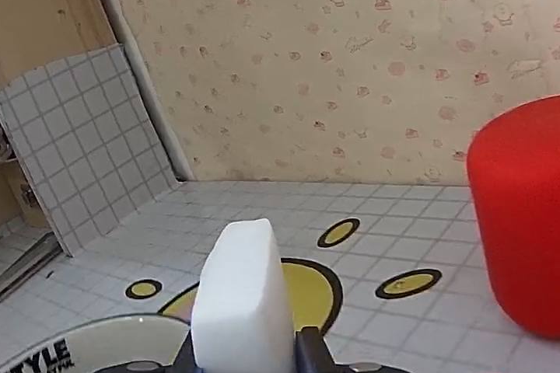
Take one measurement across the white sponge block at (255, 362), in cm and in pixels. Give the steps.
True span: about 1.9 cm
Edge pixels: (202, 371), (294, 357)
Apparent span = sqrt((294 - 202)^2 + (371 - 357)^2) = 93 px
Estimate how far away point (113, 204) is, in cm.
52.2
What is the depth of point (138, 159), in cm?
54.0
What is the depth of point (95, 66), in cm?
50.5
